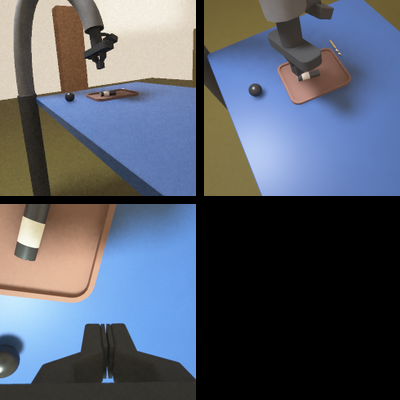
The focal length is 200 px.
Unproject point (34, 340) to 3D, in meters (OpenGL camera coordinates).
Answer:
(-0.085, -0.051, -0.262)

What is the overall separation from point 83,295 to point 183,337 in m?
0.196

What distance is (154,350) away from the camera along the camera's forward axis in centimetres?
33.1

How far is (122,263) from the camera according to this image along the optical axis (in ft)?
0.802

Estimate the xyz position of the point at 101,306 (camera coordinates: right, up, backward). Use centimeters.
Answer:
(0.4, -0.6, -26.5)

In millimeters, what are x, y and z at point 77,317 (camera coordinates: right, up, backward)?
(-27, -20, -263)

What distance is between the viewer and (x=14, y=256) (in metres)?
0.205

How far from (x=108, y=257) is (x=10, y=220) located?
111 millimetres

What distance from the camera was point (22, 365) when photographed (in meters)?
0.276

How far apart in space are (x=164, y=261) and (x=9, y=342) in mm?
225

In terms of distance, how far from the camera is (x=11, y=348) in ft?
0.779

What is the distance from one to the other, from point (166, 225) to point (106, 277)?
92 mm

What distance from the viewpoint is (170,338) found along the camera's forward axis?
32.7 cm

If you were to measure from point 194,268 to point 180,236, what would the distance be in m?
0.053

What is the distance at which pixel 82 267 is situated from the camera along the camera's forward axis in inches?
9.06

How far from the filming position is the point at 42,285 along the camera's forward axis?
0.228m

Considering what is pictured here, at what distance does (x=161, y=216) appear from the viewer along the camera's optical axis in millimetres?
231
